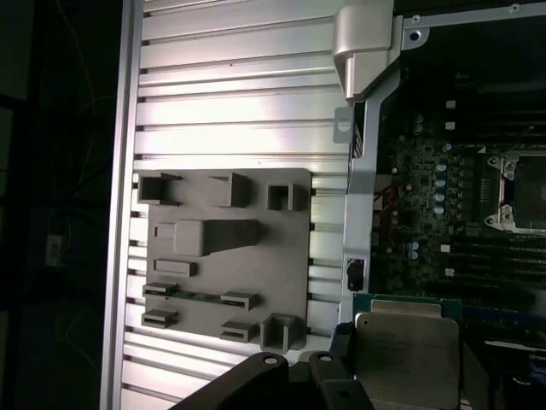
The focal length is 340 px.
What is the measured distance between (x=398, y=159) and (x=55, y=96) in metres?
1.760

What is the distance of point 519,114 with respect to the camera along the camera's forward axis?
27.3cm

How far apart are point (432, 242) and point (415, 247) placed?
0.054 feet

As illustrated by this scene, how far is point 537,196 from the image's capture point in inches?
10.58

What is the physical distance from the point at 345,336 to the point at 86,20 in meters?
1.880

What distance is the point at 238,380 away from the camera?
10.5 cm

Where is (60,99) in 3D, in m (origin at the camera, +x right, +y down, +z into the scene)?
(-0.983, -0.521, 1.557)

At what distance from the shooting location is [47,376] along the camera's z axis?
5.200ft

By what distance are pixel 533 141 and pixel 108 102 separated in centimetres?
156.2

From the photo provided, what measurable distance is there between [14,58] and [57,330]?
122.4cm

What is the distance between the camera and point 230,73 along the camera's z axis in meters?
0.372

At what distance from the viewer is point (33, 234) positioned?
5.247 feet

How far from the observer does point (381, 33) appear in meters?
0.184

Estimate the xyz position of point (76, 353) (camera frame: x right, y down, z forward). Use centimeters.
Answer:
(-88.8, 64.4, 152.2)

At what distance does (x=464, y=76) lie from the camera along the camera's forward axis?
0.833 feet

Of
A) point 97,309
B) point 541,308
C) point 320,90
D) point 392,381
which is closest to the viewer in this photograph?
point 392,381

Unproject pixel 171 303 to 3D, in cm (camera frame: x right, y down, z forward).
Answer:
(-11.1, 10.3, 37.6)

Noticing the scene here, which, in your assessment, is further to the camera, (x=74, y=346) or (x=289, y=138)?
(x=74, y=346)

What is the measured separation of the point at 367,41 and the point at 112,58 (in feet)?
5.243

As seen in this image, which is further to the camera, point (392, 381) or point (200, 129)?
point (200, 129)

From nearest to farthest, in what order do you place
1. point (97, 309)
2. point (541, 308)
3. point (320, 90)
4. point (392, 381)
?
point (392, 381)
point (541, 308)
point (320, 90)
point (97, 309)

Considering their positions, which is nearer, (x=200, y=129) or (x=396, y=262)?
(x=396, y=262)

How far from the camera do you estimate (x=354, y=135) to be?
0.202 meters
